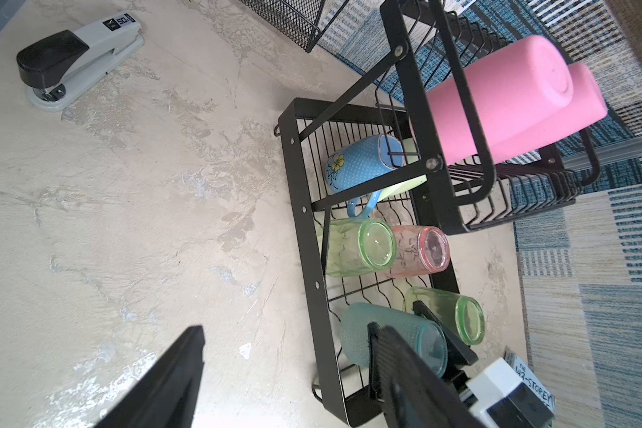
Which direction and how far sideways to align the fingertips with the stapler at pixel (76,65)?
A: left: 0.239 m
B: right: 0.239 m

A: left: 0.239 m

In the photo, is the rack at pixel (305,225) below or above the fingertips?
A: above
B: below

A: above

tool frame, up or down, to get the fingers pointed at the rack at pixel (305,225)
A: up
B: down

B: down

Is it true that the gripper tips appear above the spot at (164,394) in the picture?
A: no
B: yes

B: yes

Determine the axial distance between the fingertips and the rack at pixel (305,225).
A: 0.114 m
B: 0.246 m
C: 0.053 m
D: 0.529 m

B: 0.246 m

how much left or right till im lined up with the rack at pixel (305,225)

right: 0.018 m

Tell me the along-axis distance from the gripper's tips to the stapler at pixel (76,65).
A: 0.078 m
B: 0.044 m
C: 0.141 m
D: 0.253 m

D: 0.253 m

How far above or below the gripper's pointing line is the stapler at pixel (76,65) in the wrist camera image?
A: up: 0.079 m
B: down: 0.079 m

A: up: 0.079 m

